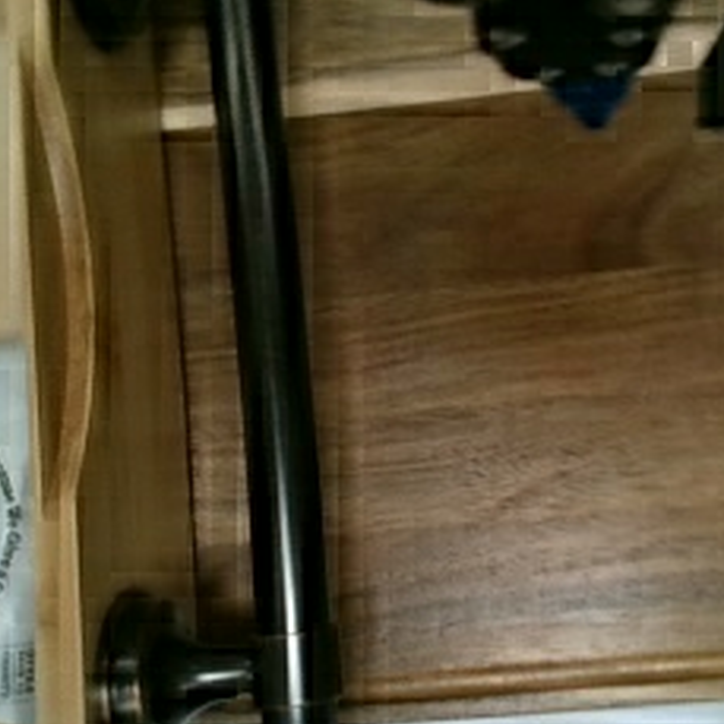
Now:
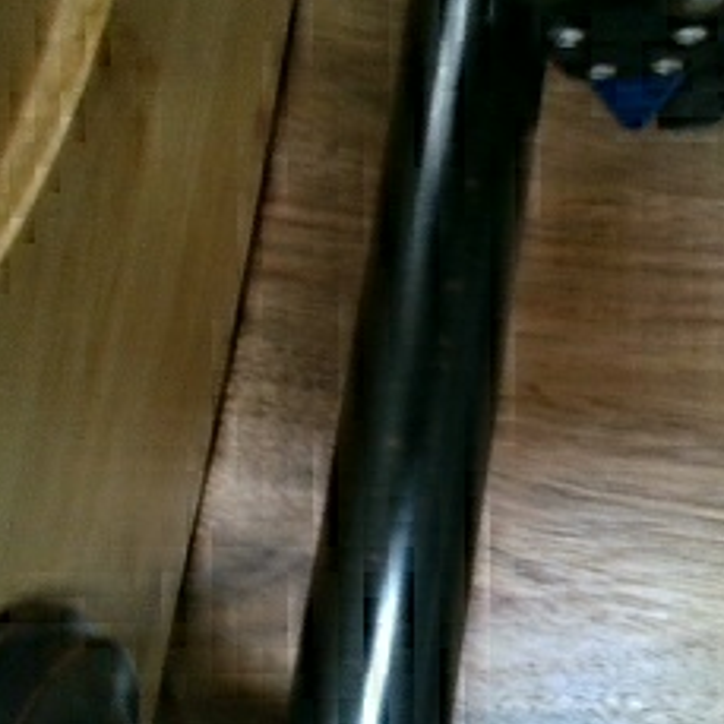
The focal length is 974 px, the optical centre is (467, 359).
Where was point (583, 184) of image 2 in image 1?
[311, 303]
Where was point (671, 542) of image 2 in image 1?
[399, 486]
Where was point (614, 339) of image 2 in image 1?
[346, 385]
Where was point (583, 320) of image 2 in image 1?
[327, 379]
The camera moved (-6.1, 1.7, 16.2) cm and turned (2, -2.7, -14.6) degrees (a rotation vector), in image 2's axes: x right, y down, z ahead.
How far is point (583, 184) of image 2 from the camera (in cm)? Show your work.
Match in image 1: (311, 303)
Lens distortion: small
Without the rotation = (311, 303) rotated by (-2, 2.7, 14.6) degrees = (372, 306)
Parallax in x = 372 - 583 = -211 px
Pixels from centre = 372 - 467 = -95 px
Depth = (focal length × move right - pixels from centre × move ahead) / parallax = (974 × (-6.1) - (-95) × 16.2) / (-211) = (-5941.4 - (-1539)) / (-211) = -4402.4 / (-211) = 20.9 cm
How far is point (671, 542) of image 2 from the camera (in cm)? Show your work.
Match in image 1: (399, 486)
Lens distortion: small
Without the rotation = (399, 486) rotated by (-2, 2.7, 14.6) degrees = (410, 504)
Parallax in x = 410 - 671 = -261 px
Pixels from centre = 410 - 467 = -57 px
Depth = (focal length × move right - pixels from centre × move ahead) / parallax = (974 × (-6.1) - (-57) × 16.2) / (-261) = (-5941.4 - (-923.4)) / (-261) = -5018 / (-261) = 19.2 cm
